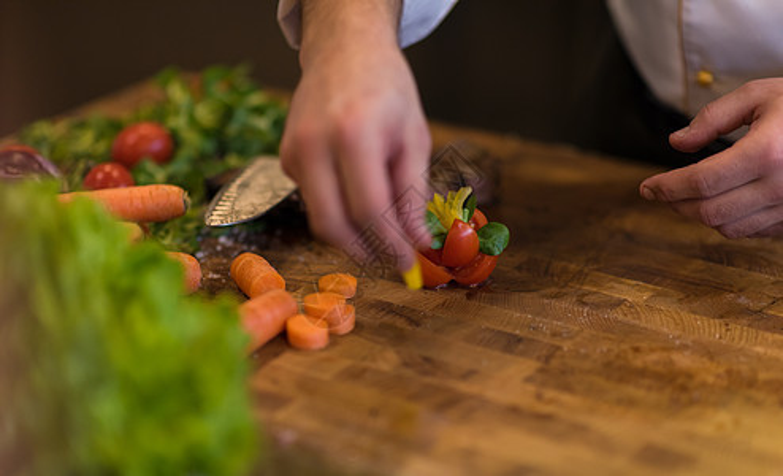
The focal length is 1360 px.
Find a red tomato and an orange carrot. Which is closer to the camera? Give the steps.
Red tomato: pixel (141, 145), depth ~ 124.0 cm
Orange carrot: pixel (138, 202), depth ~ 103.4 cm
Depths: 103.4 < 124.0
Answer: orange carrot
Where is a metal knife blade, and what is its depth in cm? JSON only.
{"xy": [249, 194], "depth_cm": 110.3}
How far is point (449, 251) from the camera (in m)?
1.00
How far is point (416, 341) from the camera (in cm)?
94.3
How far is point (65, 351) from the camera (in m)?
0.78
